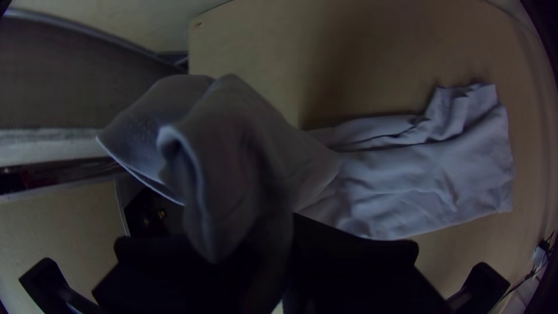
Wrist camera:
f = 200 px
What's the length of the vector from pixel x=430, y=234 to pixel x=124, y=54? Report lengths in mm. 712 millimeters
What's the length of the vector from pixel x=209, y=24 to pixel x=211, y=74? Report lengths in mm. 112 millimeters
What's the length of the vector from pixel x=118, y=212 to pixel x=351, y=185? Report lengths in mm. 860 millimeters
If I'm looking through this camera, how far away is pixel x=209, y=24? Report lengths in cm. 30.6 centimeters
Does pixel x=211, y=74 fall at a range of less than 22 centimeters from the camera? nope
